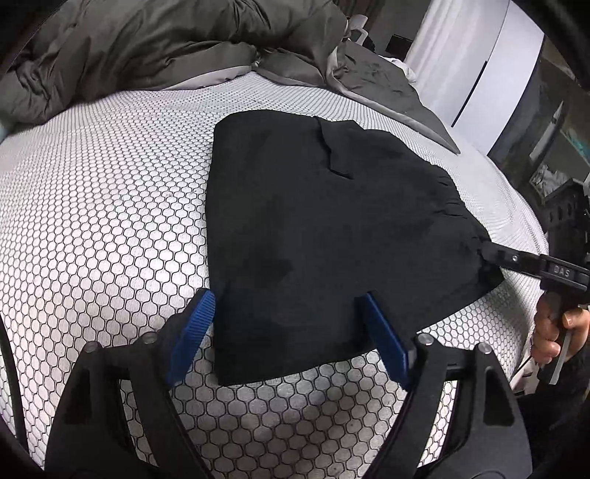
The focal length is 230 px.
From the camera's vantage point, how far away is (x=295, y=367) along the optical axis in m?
0.106

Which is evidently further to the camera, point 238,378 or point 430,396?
point 238,378

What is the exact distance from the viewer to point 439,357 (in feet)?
0.197

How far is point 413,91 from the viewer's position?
76.9 cm

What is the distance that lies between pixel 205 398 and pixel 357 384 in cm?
8.8

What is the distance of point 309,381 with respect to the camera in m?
0.111

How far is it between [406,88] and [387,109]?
0.358 meters

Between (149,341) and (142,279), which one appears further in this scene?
(142,279)

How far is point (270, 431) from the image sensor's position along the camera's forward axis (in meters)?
0.087

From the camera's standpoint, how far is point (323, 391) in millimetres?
109

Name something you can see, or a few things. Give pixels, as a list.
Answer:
- crumpled grey duvet (128, 48)
- white wardrobe (497, 73)
- honeycomb-patterned mattress (92, 202)

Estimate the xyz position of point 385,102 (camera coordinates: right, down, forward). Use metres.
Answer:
(0.308, -0.426, 0.600)

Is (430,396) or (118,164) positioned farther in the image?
(118,164)

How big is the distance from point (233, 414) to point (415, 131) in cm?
77.0

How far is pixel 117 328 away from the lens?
0.332 feet

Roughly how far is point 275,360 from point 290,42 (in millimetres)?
829

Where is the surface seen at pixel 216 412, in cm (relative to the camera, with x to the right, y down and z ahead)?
(-3.8, 9.2, 8.8)

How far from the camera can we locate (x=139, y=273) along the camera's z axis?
129mm
